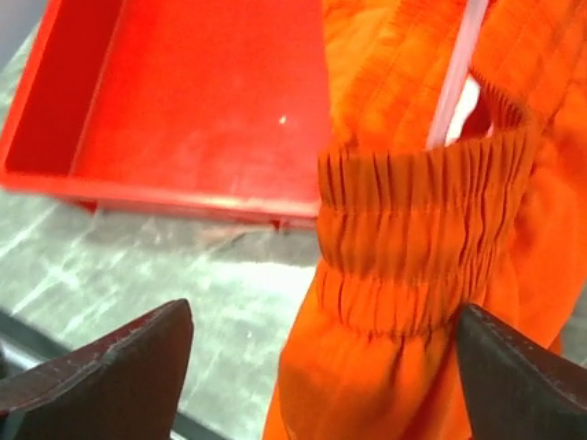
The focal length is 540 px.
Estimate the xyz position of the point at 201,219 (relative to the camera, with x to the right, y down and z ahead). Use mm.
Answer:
(-82, 0, 500)

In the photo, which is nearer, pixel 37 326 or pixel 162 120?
pixel 37 326

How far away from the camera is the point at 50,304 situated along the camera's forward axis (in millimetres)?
498

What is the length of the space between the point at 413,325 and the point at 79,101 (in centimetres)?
49.5

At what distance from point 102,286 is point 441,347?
416 mm

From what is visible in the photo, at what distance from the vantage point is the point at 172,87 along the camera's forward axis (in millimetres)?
554

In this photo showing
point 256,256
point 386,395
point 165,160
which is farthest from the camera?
point 165,160

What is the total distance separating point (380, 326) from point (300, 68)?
44.0cm

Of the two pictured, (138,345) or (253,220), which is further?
(253,220)

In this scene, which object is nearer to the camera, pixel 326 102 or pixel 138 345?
pixel 138 345

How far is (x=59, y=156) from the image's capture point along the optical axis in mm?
525

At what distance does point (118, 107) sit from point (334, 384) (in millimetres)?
482

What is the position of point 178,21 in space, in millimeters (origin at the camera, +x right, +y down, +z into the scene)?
(-118, -205, 583)

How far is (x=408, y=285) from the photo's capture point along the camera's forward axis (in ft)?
0.430

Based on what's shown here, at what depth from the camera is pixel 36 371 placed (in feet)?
0.318

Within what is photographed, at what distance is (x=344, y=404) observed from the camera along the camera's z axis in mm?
135

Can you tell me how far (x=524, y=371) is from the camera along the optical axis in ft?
0.297

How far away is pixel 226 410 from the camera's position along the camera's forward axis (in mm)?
437

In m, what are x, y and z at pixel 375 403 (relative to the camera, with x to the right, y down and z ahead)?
(0.021, 0.047, 0.134)

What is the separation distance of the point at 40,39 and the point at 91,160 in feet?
0.369

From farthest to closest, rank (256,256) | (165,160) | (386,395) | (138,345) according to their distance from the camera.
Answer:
(165,160)
(256,256)
(386,395)
(138,345)

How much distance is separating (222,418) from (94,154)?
28.1cm

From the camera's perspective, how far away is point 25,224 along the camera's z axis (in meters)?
0.532
